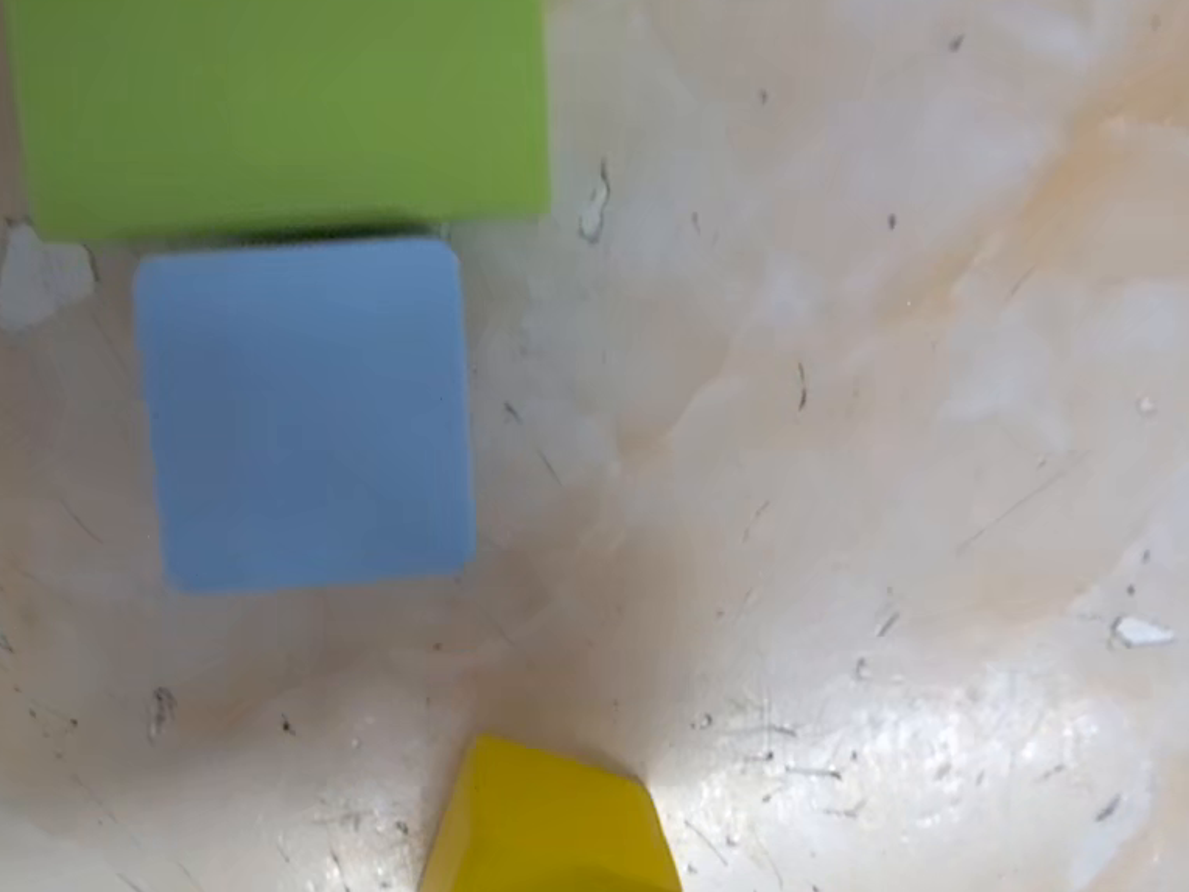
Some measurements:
Hooking the light blue cube seen at <312, 416> and towing it leftward across the picture would take it which way, away from the centre or toward the centre?

Away from the centre

After mirroring the image top-to-bottom, is the green bar seen at <280, 89> on the left or right side?

Left

Working up from the photo's lower edge, would the light blue cube seen at <312, 416> be met later than the green bar seen at <280, 89>?

No

